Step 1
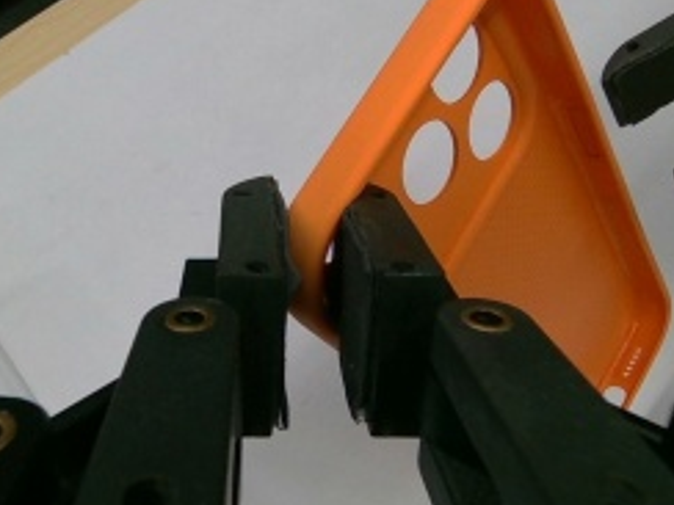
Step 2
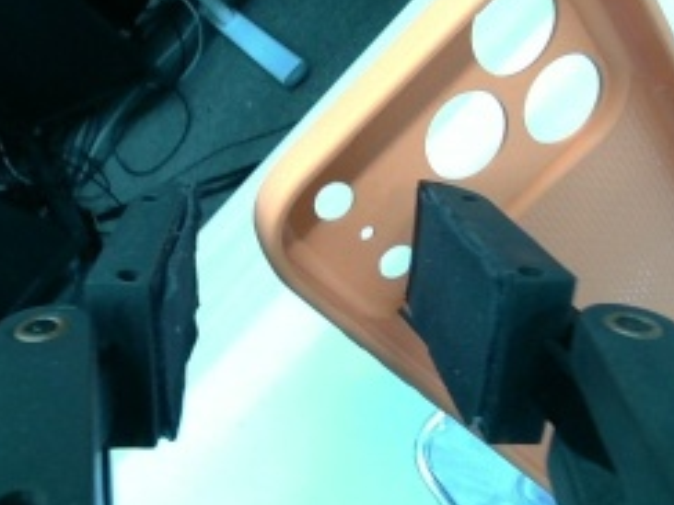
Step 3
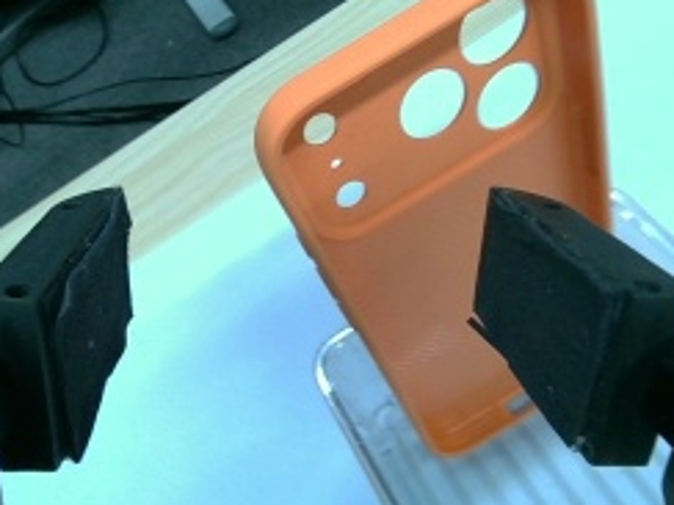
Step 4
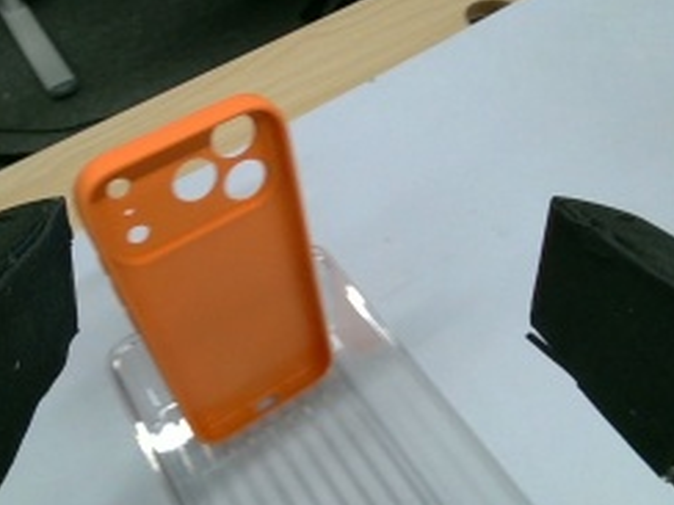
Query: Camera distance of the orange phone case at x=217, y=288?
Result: Around 0.230 meters.
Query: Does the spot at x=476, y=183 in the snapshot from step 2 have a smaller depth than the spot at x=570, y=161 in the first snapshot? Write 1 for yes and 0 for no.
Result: 1
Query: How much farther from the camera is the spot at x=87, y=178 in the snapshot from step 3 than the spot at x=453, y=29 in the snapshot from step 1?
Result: 0.251 meters.
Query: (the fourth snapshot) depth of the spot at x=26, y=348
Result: Around 0.078 meters.
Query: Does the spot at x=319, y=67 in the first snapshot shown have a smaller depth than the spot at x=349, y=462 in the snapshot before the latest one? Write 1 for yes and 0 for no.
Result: 0
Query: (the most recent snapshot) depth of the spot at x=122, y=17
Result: Around 1.450 meters.
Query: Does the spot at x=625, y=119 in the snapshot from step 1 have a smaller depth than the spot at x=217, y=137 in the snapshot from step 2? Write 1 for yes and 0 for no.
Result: 1
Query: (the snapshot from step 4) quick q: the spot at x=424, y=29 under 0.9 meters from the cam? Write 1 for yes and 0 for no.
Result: 1
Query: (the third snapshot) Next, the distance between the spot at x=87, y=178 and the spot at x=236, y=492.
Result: Around 0.215 meters.
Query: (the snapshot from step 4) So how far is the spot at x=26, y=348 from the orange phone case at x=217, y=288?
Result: Around 0.152 meters.
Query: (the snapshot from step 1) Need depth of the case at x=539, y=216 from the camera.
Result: Around 0.147 meters.
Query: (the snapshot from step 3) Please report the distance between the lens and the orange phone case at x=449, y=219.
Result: Around 0.156 meters.
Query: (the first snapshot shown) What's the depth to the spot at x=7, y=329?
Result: Around 0.282 meters.
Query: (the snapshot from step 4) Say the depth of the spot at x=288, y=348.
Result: Around 0.269 meters.
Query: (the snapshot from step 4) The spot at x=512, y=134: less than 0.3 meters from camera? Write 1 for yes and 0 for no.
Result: 0
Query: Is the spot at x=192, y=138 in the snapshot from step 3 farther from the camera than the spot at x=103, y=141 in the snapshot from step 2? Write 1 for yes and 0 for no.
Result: 0
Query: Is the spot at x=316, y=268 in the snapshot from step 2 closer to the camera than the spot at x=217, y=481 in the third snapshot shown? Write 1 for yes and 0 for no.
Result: 1
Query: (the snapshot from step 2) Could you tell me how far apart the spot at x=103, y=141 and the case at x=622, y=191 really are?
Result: Around 1.706 meters.
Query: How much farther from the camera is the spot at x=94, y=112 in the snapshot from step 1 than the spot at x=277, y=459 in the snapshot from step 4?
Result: 0.087 meters.
